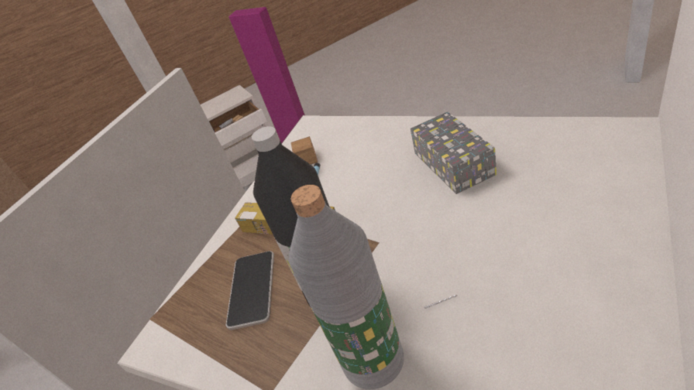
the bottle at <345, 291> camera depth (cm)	49.3
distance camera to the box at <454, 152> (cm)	84.8
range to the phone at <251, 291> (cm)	79.6
